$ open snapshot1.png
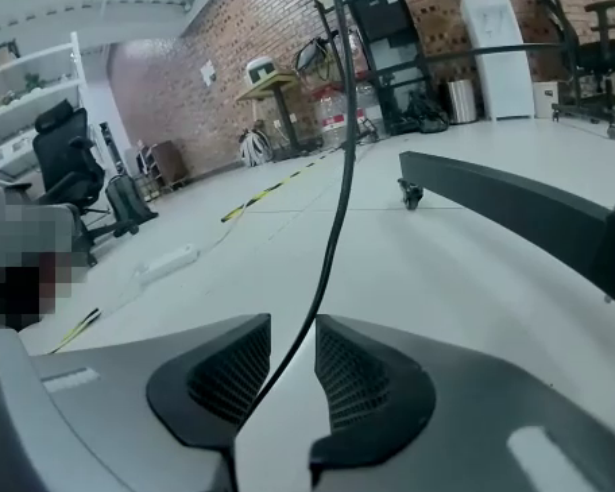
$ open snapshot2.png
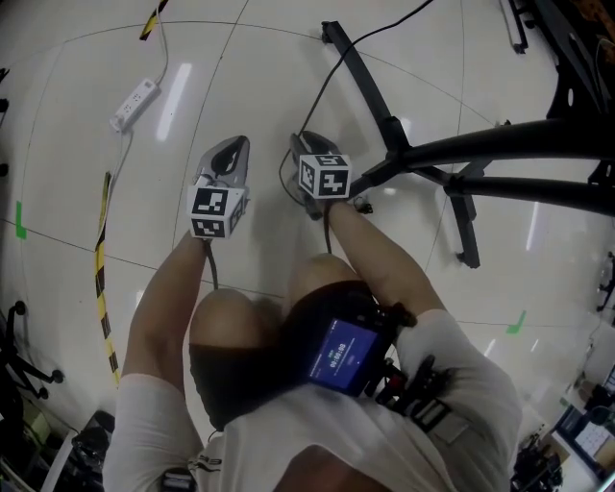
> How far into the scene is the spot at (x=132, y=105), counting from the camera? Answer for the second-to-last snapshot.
3.49 metres
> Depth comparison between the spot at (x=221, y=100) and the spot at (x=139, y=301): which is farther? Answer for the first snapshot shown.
the spot at (x=221, y=100)
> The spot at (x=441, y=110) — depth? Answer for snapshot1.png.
0.97 metres
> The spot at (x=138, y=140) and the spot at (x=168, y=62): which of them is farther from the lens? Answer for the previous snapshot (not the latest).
the spot at (x=138, y=140)
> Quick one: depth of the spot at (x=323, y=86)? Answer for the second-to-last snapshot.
1.29 metres
